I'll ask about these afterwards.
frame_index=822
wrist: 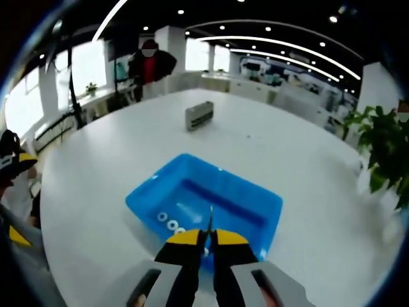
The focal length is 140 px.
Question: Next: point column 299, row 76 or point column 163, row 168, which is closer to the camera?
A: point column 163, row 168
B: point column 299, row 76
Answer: A

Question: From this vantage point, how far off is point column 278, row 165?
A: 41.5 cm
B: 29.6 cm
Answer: B

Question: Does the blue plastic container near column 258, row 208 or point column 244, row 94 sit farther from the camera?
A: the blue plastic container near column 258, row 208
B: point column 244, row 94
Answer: B

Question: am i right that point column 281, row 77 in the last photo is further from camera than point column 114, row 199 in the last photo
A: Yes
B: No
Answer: A

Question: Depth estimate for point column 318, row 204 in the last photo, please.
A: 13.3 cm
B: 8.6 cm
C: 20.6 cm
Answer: C

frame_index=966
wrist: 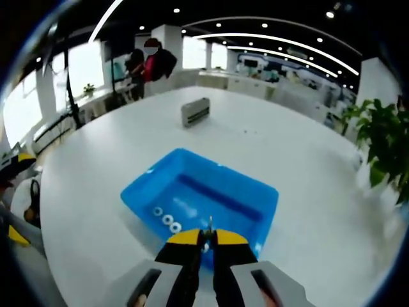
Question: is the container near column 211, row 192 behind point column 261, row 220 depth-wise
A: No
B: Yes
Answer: B

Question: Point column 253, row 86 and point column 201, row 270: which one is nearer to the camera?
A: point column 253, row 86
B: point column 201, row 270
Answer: B

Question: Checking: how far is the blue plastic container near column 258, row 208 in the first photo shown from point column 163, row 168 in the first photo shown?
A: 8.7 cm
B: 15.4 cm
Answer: B

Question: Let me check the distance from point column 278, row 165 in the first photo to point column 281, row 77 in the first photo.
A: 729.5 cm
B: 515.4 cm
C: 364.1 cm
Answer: B

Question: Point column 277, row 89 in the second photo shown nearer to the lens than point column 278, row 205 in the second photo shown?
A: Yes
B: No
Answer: B

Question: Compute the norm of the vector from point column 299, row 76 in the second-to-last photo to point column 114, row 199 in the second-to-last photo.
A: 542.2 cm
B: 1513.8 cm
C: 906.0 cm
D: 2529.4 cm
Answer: A

